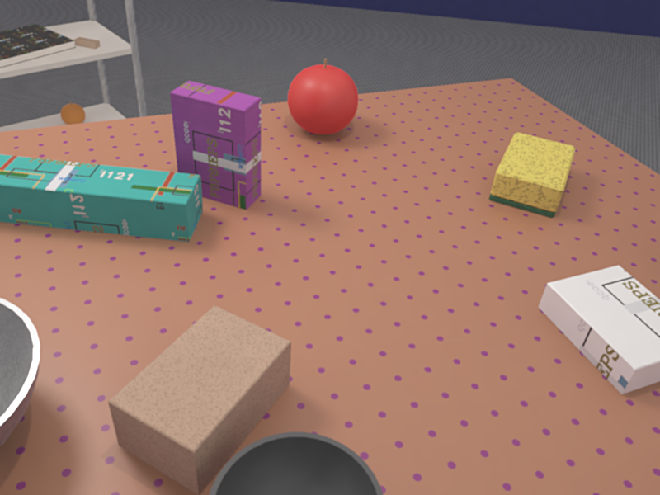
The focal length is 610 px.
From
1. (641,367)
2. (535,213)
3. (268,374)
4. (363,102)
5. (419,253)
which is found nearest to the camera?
(268,374)

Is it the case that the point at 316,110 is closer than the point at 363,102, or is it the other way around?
the point at 316,110

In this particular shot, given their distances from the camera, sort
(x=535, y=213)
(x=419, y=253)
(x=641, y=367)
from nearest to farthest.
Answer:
(x=641, y=367), (x=419, y=253), (x=535, y=213)

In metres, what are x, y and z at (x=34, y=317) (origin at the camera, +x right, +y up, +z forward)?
(-0.208, -0.049, 0.428)

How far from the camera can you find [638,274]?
0.514 m

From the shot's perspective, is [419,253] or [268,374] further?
[419,253]

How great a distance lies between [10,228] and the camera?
0.505m

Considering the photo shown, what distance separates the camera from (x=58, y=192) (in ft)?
1.599

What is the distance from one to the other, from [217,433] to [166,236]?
8.84 inches

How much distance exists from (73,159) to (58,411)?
12.17 inches

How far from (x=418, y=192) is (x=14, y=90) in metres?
2.225

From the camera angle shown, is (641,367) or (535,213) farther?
(535,213)

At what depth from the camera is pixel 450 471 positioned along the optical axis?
35.3 cm

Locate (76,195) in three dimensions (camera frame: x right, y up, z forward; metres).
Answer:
(-0.203, 0.041, 0.488)

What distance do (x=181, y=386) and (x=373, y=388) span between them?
0.127m

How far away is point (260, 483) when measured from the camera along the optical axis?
327 millimetres

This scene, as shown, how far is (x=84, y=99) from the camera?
2302 millimetres

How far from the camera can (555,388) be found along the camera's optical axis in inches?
16.09

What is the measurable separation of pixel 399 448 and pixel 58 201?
0.330m

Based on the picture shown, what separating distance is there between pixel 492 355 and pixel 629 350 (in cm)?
8.8

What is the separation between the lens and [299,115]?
25.32 inches

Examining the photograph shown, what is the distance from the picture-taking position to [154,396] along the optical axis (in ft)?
1.087

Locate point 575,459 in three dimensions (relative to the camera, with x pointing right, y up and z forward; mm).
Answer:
(147, -127, 366)
